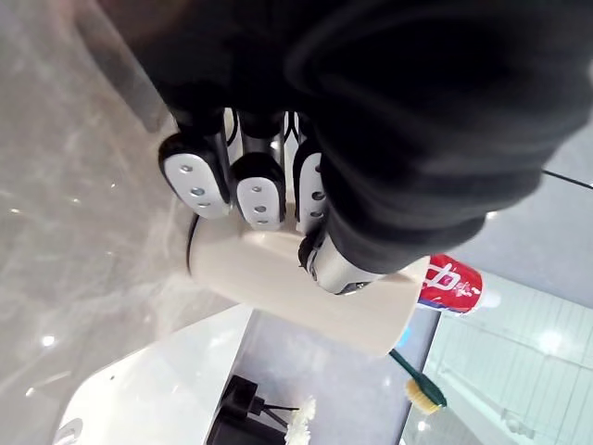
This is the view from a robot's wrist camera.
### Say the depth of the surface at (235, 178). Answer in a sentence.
The camera is 10.1 cm from the surface at (235, 178).

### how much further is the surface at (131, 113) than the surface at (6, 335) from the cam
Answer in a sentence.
I'd say 3.6 cm.

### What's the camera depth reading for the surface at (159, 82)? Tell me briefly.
Maybe 6.9 cm.

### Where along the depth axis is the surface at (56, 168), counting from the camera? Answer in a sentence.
It's about 9.1 cm away.

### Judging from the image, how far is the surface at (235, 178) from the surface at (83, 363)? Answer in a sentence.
It comes to 8.3 cm.

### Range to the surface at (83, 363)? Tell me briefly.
About 9.8 cm.

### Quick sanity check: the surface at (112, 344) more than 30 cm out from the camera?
No.

